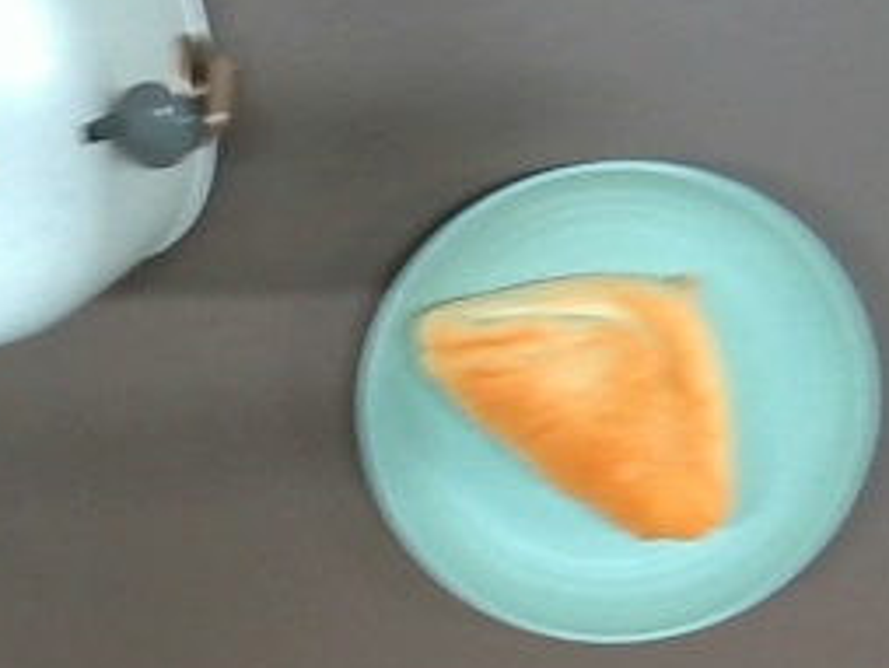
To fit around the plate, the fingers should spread 8 in.
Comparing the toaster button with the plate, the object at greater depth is the plate.
